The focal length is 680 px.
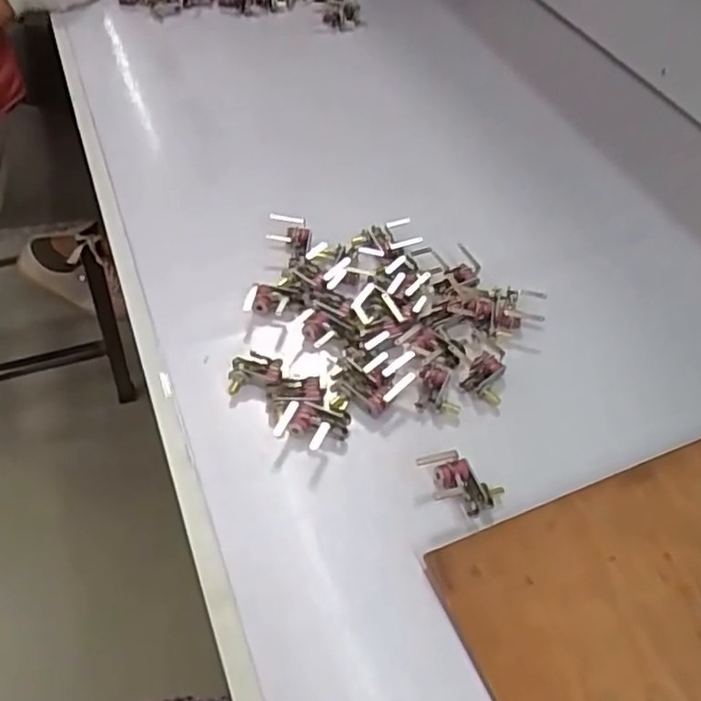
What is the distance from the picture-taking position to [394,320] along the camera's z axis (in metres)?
0.478

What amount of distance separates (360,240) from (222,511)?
0.798 feet

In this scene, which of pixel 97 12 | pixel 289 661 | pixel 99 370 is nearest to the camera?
pixel 289 661

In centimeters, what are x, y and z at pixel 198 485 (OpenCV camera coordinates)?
(-8.9, 7.9, 40.1)

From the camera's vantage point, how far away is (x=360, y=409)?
43.3 centimetres

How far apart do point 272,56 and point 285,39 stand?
0.027m

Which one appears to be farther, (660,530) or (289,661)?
(660,530)

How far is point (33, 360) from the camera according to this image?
3.996 feet

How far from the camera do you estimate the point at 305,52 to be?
796mm

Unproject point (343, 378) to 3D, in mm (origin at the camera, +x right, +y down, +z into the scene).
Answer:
(-4, 18, 445)

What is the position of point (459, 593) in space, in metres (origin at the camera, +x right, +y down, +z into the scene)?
(0.057, 0.126, 0.356)

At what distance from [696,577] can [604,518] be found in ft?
0.181

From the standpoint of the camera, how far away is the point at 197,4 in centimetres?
80.6

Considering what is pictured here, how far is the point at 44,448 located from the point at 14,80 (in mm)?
719

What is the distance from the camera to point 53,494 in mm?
1346

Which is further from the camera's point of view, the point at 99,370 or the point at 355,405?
the point at 99,370

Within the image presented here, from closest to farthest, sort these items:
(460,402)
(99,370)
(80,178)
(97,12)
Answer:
1. (460,402)
2. (97,12)
3. (80,178)
4. (99,370)

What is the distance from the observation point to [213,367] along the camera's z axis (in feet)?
1.473

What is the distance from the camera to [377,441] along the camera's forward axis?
0.424 metres

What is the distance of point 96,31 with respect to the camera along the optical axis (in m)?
0.757

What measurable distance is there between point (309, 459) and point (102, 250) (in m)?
0.808

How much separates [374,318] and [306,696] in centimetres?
24.4

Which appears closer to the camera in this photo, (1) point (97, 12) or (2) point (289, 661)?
(2) point (289, 661)
